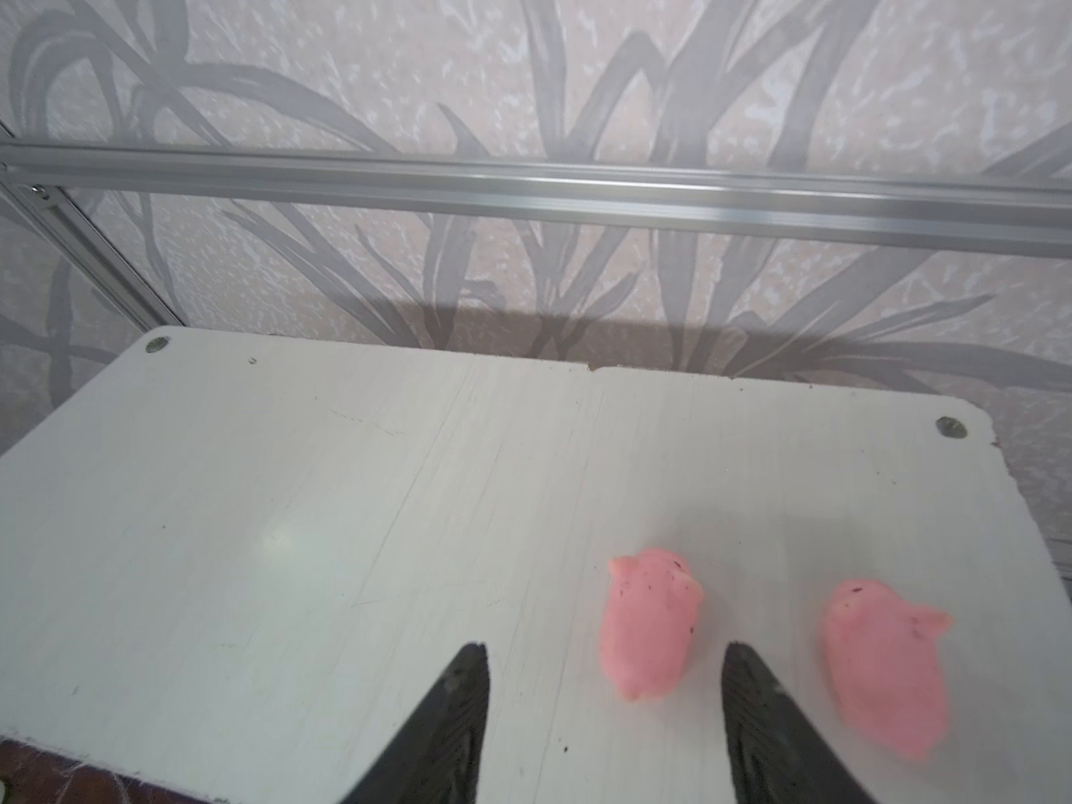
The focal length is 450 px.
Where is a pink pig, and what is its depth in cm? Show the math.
Location: (654, 593)
Edges: (602, 619), (693, 631)
Size in pixels = √((693 − 602)² + (631 − 619)²) = 92 px
True size ≈ 3.0 cm
Depth = focal length × true size ÷ size in pixels = 450 × 3.0 ÷ 92 = 14.7 cm
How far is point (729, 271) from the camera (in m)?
0.370
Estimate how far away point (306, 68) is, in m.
0.340
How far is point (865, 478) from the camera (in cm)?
20.0
